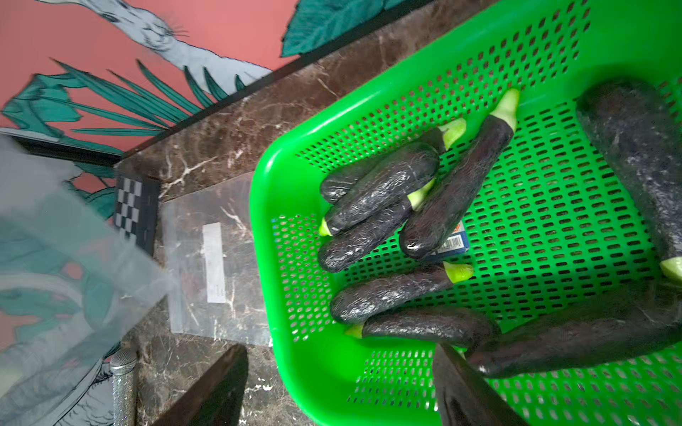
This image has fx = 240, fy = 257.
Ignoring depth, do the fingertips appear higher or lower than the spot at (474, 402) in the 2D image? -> higher
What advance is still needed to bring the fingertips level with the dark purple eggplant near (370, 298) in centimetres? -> 13.1 centimetres
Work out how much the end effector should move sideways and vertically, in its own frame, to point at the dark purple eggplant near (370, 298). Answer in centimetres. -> 3.3 centimetres right, then 9.6 centimetres down
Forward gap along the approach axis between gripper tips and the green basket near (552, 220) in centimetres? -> 12.7 centimetres
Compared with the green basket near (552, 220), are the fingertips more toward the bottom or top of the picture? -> bottom
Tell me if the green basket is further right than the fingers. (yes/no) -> yes
